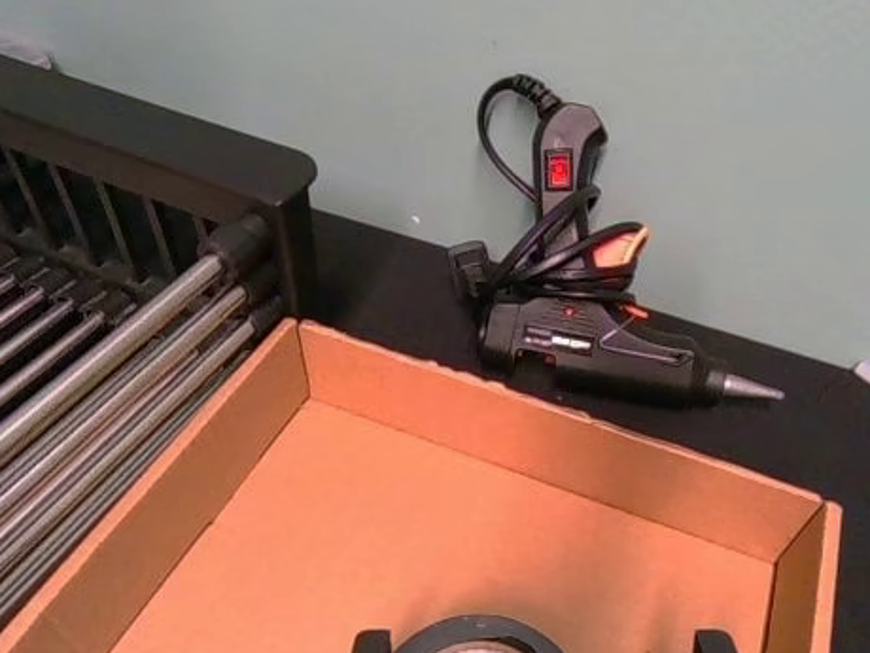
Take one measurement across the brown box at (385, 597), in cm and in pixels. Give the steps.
Real span ≈ 21.9 cm
Endpoints: (34, 597), (833, 597)
Span in pixels = 833 - 34 = 799 px
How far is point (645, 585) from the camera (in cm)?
25.7
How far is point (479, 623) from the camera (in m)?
0.213
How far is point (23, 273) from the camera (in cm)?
31.7
